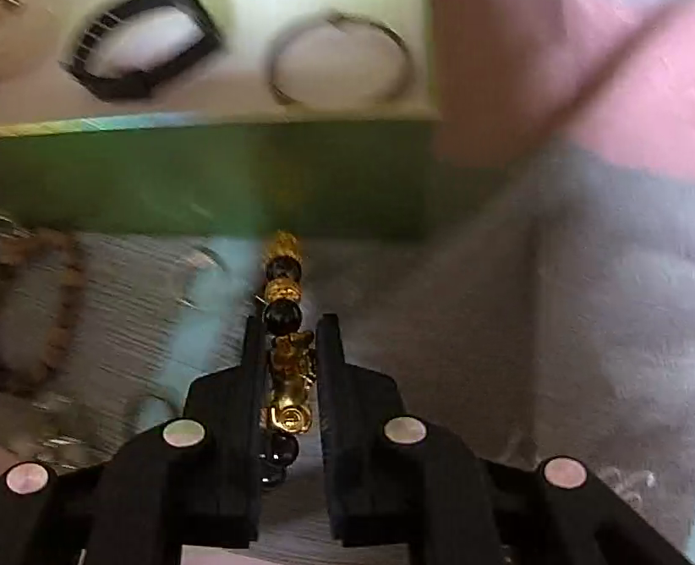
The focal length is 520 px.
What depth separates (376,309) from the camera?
165mm

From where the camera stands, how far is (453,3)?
0.206m

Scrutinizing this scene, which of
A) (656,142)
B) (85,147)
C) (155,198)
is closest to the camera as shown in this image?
(85,147)

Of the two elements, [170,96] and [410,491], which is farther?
[170,96]

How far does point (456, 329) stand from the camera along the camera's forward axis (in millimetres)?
161

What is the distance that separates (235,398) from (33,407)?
0.122m

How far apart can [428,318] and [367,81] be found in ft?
0.318

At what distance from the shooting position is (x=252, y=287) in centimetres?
17.5

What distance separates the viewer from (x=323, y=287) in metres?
0.172

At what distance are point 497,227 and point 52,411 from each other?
0.559 ft

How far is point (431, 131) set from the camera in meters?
0.113

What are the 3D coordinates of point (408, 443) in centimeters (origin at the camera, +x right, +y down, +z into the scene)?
(1.0, 2.7, 8.2)

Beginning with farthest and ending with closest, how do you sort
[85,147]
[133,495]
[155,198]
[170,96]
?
[170,96] → [155,198] → [85,147] → [133,495]

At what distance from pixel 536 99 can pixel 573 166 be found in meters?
0.033

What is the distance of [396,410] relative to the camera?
0.314 feet

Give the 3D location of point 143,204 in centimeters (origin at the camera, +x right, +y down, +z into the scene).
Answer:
(-6.6, -2.4, 15.9)

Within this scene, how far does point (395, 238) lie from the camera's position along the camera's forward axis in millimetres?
173

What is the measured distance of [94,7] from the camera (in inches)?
9.08

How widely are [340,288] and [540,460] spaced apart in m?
0.085

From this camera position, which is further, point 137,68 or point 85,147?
point 137,68

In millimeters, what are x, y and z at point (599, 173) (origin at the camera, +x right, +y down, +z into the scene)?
(94, -37, 174)

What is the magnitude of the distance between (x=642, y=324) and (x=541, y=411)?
0.048 meters

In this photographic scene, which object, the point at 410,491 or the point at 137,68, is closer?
the point at 410,491
